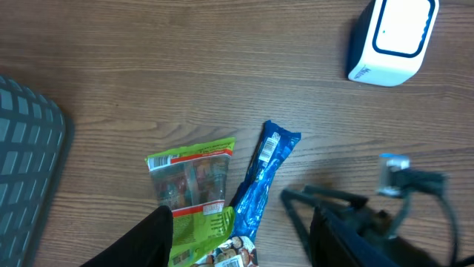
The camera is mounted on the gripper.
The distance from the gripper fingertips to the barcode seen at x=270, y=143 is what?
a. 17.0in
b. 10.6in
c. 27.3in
b. 10.6in
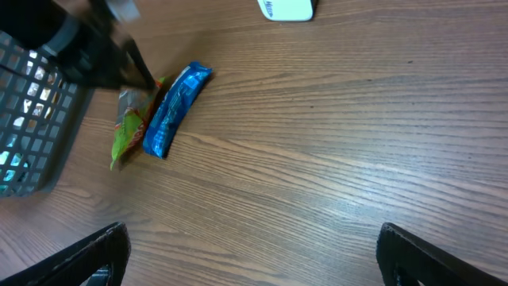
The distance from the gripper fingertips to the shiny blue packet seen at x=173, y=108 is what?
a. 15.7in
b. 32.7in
a. 15.7in
